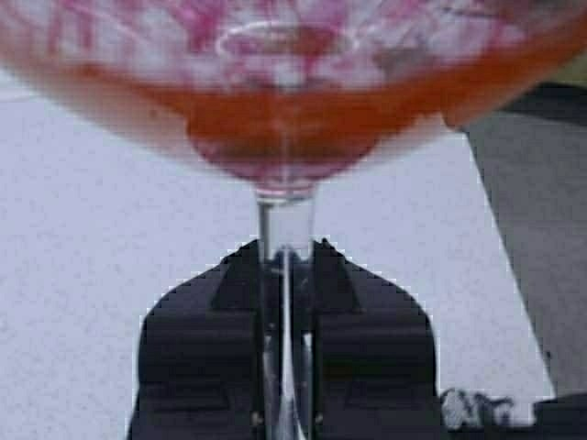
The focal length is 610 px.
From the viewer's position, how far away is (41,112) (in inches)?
20.98

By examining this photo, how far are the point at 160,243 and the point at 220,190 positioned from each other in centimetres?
7.9

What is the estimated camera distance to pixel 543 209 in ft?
7.603

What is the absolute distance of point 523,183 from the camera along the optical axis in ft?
8.126

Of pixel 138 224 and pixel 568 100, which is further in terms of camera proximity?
pixel 568 100

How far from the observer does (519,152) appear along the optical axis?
2.727 metres

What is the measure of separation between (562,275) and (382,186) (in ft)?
5.500

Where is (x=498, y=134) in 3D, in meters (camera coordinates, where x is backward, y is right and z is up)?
(-2.857, 0.958, 0.487)

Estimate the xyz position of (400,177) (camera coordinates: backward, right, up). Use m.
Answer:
(-0.518, 0.089, 0.051)

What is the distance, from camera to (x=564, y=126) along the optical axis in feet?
10.034

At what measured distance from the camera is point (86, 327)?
1.146 feet

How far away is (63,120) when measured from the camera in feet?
1.722

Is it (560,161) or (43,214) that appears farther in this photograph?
(560,161)

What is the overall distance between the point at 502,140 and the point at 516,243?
87.6 centimetres

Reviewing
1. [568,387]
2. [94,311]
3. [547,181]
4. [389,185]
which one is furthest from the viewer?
[547,181]

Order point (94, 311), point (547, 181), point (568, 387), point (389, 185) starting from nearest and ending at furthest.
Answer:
point (94, 311), point (389, 185), point (568, 387), point (547, 181)

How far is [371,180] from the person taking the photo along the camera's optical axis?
508 mm

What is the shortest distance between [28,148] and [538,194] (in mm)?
2269

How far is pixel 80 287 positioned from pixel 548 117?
3168 mm

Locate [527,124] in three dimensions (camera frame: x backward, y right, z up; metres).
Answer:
(-3.015, 1.157, 0.565)

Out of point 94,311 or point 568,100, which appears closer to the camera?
point 94,311

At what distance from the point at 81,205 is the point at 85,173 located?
4.3cm

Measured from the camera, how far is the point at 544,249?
6.813 ft
